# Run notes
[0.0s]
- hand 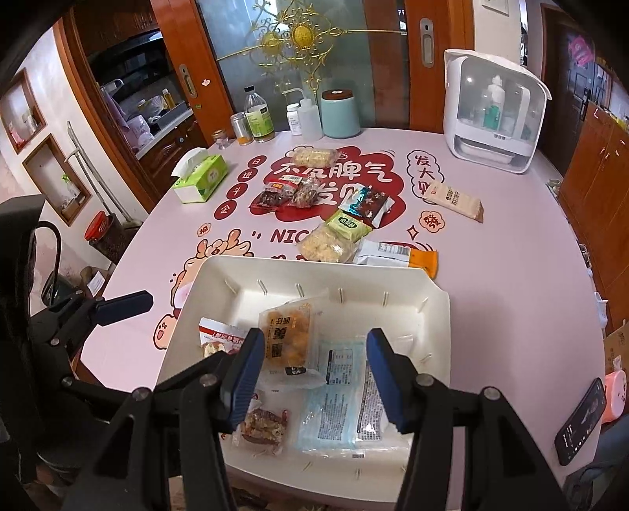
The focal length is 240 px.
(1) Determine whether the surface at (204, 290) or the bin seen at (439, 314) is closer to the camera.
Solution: The bin seen at (439, 314), it seems.
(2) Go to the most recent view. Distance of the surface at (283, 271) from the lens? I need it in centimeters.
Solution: Looks like 31.1 cm.
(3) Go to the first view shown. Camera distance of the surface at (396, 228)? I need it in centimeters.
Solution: 40.1 cm, roughly.
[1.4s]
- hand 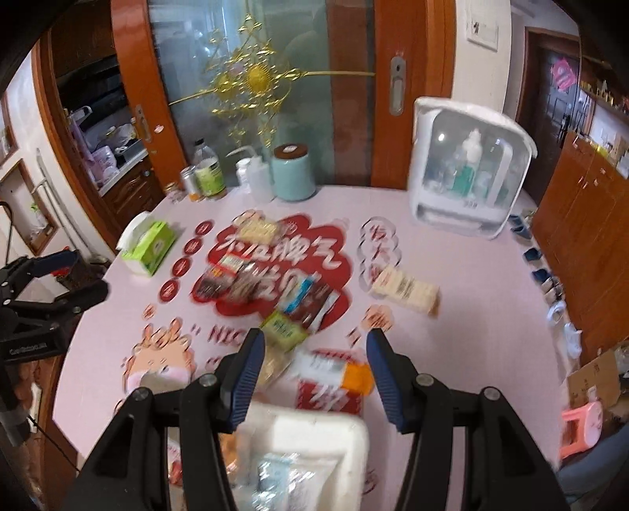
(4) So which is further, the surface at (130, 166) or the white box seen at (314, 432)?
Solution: The surface at (130, 166).
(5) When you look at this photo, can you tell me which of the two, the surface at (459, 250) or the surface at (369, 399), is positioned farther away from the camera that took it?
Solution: That's the surface at (459, 250).
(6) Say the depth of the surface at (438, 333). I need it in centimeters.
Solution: Somewhere near 36.5 cm.
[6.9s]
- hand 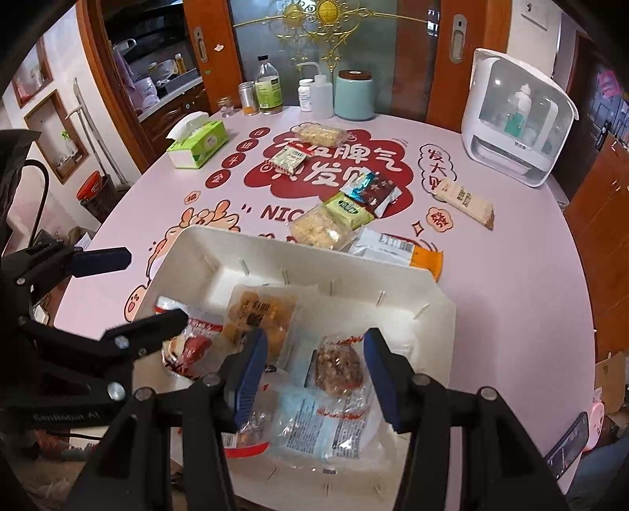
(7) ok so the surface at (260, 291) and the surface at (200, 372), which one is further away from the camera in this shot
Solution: It's the surface at (260, 291).
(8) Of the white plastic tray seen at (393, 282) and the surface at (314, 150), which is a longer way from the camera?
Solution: Probably the surface at (314, 150).
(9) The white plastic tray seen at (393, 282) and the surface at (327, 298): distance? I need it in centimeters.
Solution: I'd say 8.9 cm.
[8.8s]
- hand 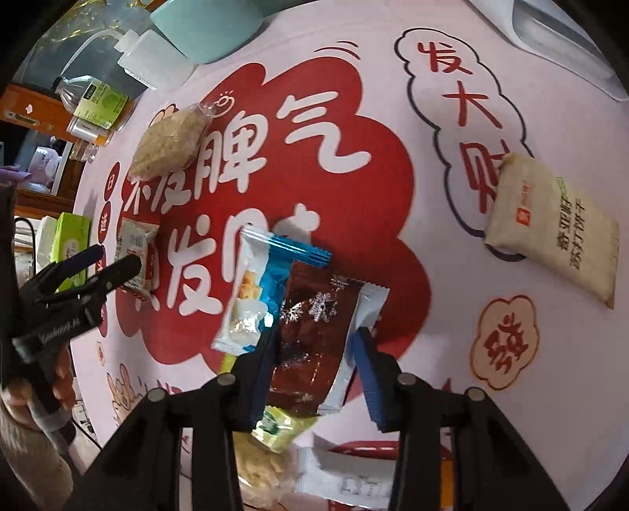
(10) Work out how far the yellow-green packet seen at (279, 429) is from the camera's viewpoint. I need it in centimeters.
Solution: Maybe 12.4 cm.
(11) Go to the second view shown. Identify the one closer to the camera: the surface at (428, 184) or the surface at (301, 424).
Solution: Going with the surface at (301, 424).
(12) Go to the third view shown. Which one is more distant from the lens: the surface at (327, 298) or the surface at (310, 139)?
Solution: The surface at (310, 139) is further away.
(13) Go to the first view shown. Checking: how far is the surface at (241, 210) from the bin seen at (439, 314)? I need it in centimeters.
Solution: It comes to 43.7 cm.
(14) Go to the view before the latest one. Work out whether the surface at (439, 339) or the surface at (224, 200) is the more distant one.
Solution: Probably the surface at (224, 200).
